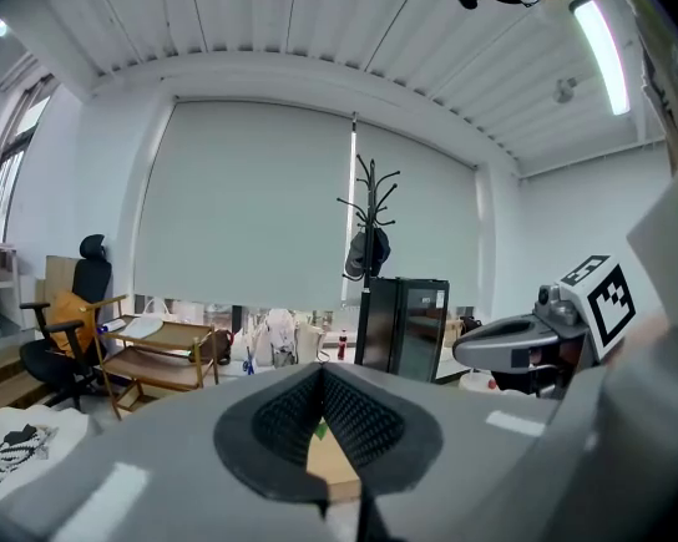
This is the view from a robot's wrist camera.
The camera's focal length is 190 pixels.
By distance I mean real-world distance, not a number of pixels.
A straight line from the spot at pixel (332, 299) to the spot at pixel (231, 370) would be three feet long.
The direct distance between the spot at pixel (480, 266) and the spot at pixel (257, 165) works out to nine feet.
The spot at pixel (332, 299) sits five feet from the camera.
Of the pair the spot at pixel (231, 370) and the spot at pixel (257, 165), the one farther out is the spot at pixel (257, 165).
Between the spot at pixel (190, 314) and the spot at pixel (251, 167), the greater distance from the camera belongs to the spot at pixel (190, 314).
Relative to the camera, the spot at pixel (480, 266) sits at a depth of seven feet.
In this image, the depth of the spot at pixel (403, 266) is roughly six feet.
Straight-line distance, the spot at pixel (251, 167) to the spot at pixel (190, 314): five feet.
